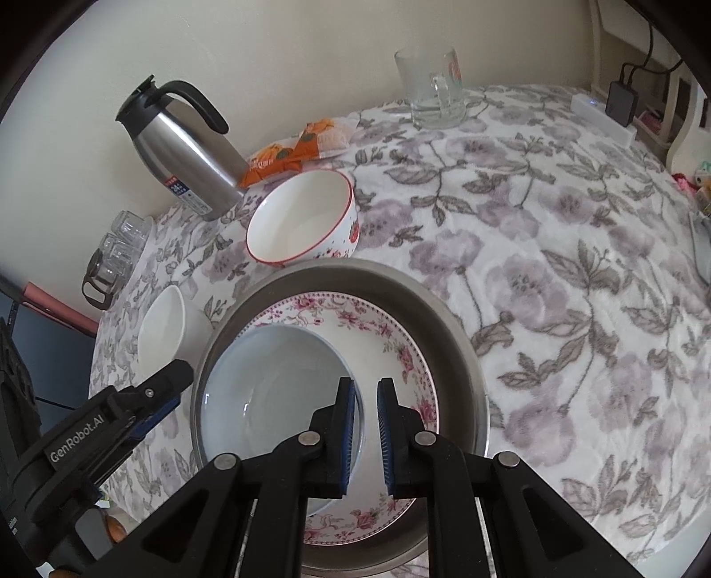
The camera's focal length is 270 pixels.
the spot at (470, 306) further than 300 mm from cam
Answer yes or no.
no
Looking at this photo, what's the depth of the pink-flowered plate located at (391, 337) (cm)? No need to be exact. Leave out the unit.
18
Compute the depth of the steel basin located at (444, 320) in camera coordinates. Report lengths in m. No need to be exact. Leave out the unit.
0.16
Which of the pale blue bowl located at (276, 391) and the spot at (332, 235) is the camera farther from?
spot at (332, 235)
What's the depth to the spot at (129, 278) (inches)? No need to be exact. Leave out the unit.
19
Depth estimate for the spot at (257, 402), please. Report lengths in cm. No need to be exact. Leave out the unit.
15
